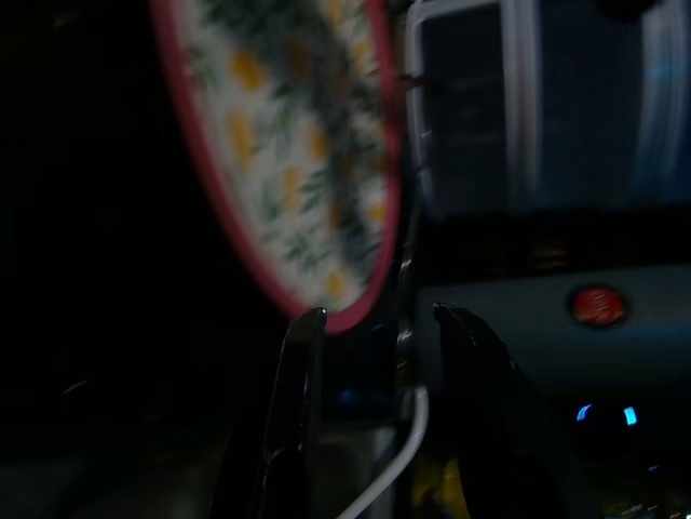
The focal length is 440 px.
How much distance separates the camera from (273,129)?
168 millimetres

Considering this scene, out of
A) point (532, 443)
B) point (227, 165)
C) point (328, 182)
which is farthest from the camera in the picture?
point (328, 182)

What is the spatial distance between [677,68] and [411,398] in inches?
13.78

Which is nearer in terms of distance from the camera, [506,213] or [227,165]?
[227,165]

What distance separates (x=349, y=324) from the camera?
211 mm

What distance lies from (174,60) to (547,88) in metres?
0.37

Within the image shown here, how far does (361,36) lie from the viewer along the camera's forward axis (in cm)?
25.2

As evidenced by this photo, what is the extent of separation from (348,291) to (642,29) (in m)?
0.35

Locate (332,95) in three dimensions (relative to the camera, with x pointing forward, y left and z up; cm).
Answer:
(22.1, 0.6, 8.0)

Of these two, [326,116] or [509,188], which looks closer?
[326,116]

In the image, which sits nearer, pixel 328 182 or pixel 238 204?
pixel 238 204

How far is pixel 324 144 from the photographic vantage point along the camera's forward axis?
20.8 cm

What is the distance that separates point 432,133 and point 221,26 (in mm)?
320

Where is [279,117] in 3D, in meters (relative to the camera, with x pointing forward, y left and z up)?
(0.173, 0.026, 0.054)

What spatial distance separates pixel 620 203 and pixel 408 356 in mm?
247

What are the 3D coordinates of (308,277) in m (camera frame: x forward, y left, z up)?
(0.177, 0.015, -0.010)

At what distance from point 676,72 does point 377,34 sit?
0.27 metres

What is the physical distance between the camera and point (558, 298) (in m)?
0.40

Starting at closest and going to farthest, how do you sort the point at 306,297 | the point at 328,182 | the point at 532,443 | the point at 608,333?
the point at 532,443
the point at 306,297
the point at 328,182
the point at 608,333

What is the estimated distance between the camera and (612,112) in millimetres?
376

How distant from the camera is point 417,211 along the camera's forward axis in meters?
0.42

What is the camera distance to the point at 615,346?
0.37 m

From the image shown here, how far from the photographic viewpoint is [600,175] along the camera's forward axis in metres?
0.40
